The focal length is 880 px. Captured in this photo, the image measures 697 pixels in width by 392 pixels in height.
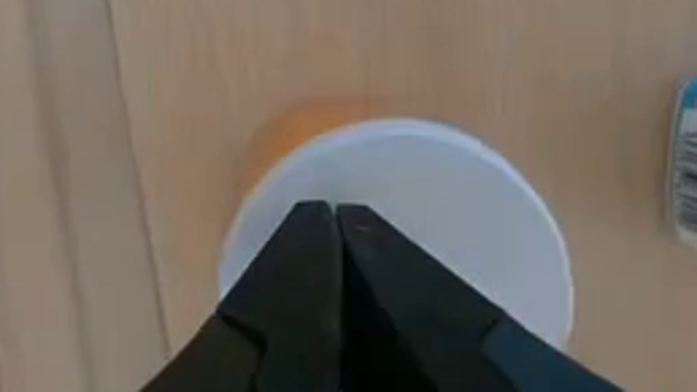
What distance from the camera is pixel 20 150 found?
0.691 ft

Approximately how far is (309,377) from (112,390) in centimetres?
17.5

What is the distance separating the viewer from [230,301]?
79 mm

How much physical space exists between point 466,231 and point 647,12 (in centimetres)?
8.9

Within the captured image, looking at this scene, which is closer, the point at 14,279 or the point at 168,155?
the point at 168,155

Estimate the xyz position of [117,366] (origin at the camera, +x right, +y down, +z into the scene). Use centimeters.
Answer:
(-5.9, 4.3, 22.6)

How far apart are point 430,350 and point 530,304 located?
4.8 centimetres

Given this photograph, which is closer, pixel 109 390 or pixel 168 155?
pixel 168 155

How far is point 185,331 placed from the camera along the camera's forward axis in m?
0.180

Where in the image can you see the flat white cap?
(406,223)

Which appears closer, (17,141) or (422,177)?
(422,177)

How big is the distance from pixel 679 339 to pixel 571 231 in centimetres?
3.3

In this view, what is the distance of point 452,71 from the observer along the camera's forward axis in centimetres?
17.6

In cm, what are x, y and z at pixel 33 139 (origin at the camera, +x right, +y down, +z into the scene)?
(-7.8, -1.4, 21.0)

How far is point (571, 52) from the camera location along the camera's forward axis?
0.586 feet

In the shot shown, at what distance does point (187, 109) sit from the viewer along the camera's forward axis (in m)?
0.171

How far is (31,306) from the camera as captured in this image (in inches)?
8.63

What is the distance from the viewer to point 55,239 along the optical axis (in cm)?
21.6
